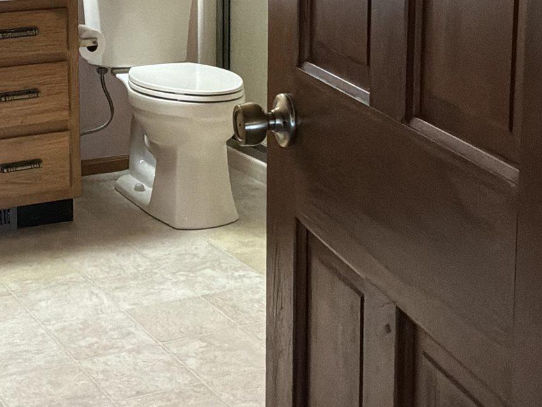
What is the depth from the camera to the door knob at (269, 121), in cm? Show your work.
Opposite edges: (232, 120), (296, 120)
Physical span parallel to the image plane ≈ 7.8 cm
Span in the image = 296 - 232 = 64 px
Focal length ≈ 1190 px
Distance = focal length × physical span / span in the image = 1190 × 7.8 / 64 = 145.0 cm
